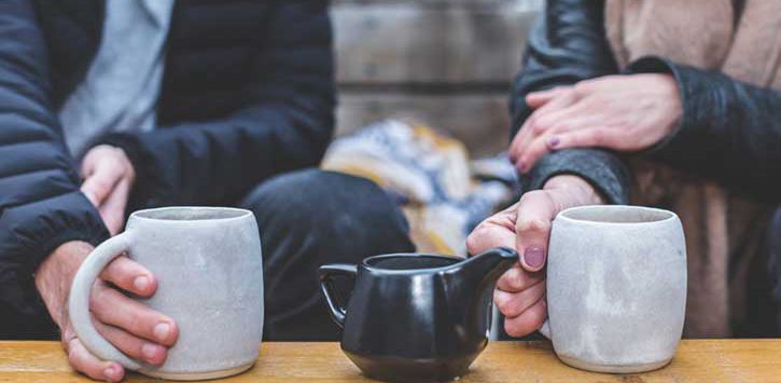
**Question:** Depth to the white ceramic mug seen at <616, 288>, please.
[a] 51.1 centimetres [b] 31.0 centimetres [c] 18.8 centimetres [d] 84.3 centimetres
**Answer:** d

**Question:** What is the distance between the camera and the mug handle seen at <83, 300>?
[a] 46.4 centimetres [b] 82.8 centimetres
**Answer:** b

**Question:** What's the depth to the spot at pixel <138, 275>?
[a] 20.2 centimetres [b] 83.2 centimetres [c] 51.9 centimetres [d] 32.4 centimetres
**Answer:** b

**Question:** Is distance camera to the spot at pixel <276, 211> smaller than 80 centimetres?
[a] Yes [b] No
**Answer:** b

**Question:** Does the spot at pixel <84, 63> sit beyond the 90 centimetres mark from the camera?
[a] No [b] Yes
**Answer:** b

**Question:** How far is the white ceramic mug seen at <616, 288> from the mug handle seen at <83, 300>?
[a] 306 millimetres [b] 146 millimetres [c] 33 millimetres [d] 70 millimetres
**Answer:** a

